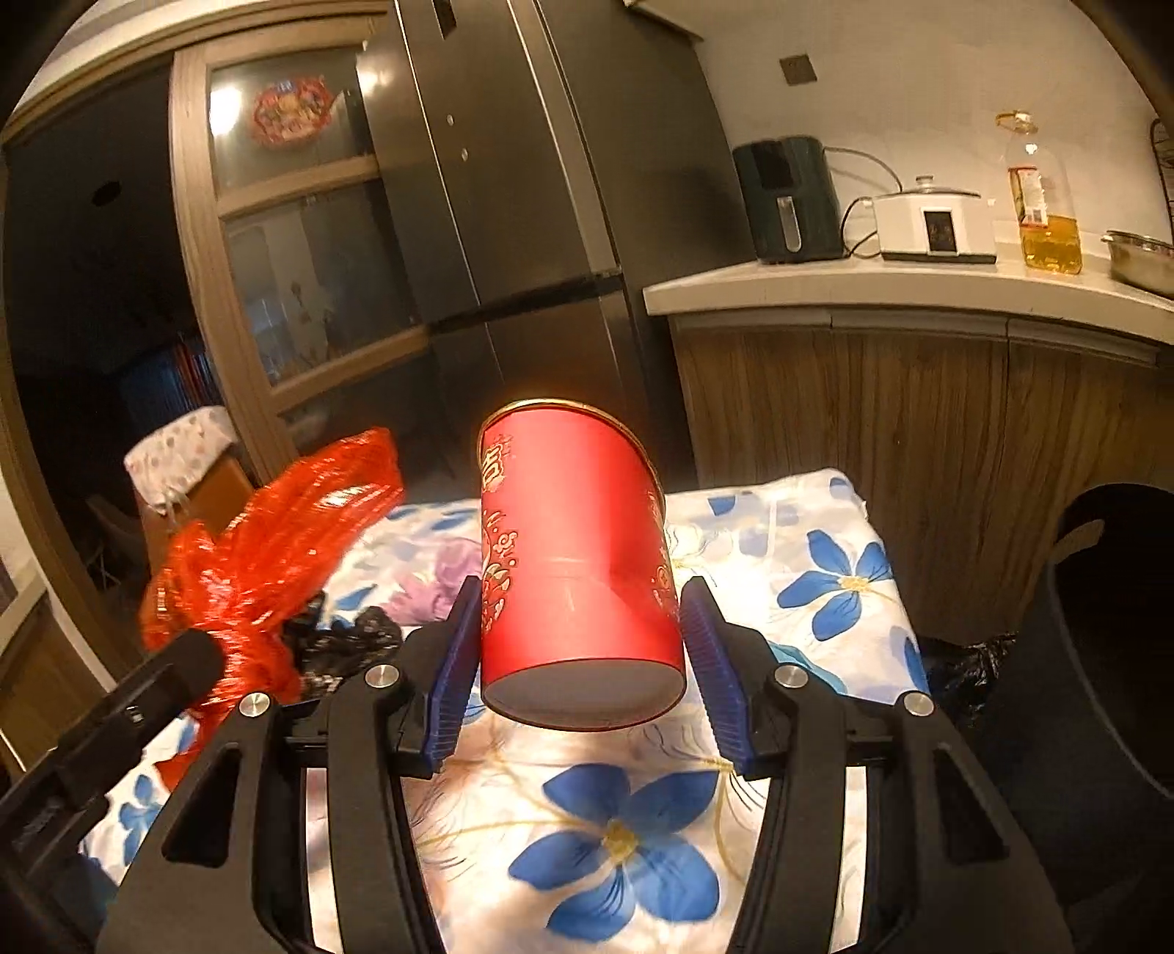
[INFO] the red cylindrical can width across: 5 centimeters.
[INFO] the red cylindrical can depth (from camera): 9 centimeters.
